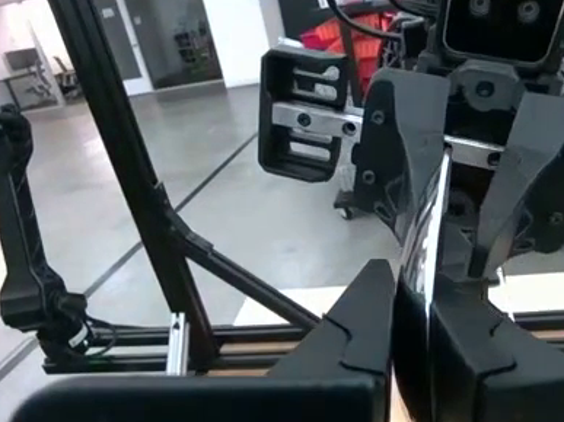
**Now find how far the spot at (0, 8) is from the spot at (232, 173). Measure in m. Number only.**
3.06

**Now find how far the spot at (343, 41) is from the spot at (314, 256). Measure in m. Number only.**
1.17

**Now find how far the spot at (112, 381) is from the spot at (175, 181). Measure in m. Number only.**
4.12

**Of the spot at (175, 181) and the spot at (0, 8), which has the smaller depth?**
spot at (175, 181)

**Which is closest to the camera between the spot at (232, 173) and the spot at (343, 41)?**
spot at (343, 41)

**Please report the distance between the lens and the spot at (367, 419). Measure in m. Number only.**
0.03

**distance from camera to the spot at (112, 381)? Measure in m. Number only.**
0.04

**Looking at this photo, what's the depth of the spot at (314, 256)? Measure in m. Number only.**
2.53

